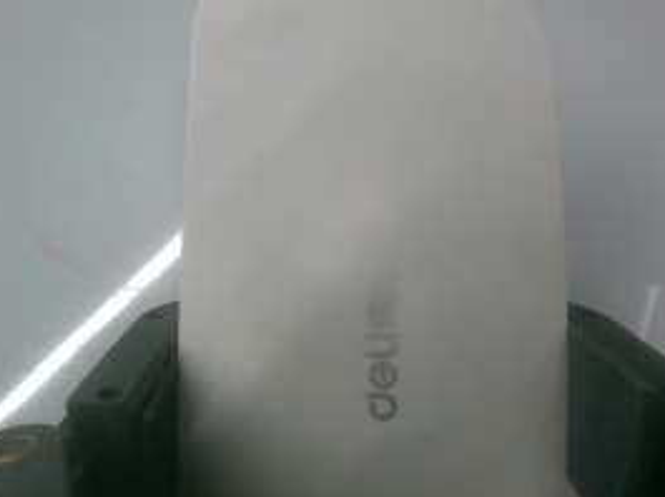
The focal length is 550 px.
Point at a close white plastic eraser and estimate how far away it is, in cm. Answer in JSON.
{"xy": [375, 277], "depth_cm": 8.6}
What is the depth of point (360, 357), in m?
0.085
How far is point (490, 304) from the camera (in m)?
0.086
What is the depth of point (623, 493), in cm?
7.3
